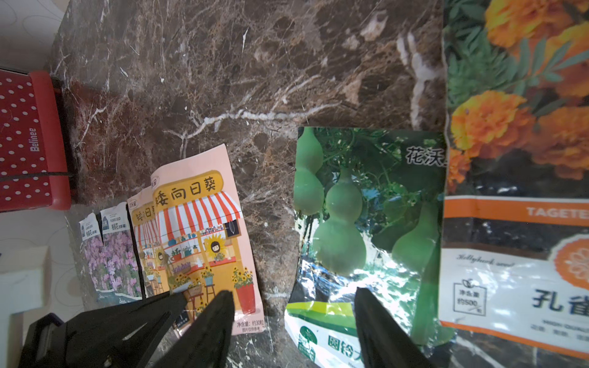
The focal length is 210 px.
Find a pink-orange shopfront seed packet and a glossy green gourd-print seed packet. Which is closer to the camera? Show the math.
Pink-orange shopfront seed packet: pixel (207, 261), depth ~ 22.4 cm
Glossy green gourd-print seed packet: pixel (369, 177), depth ~ 13.5 cm
Compare the depths: 13.5 < 22.4
Answer: glossy green gourd-print seed packet
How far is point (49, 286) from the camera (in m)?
0.55
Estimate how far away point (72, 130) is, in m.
0.44
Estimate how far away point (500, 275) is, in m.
0.11
